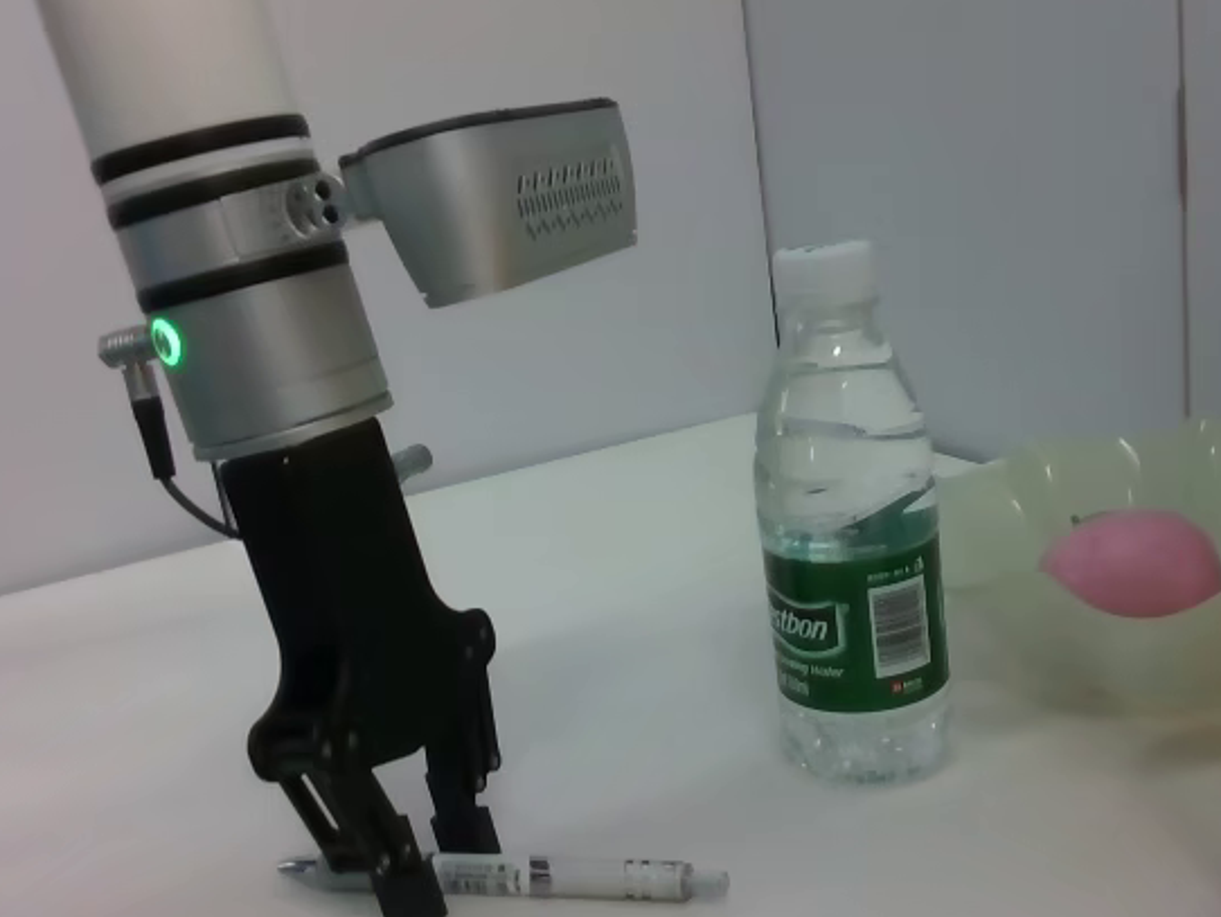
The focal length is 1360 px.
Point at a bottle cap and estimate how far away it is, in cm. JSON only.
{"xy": [832, 276], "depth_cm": 42.0}
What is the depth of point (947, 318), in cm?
80.3
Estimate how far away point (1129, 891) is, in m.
0.387
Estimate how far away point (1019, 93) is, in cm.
70.0
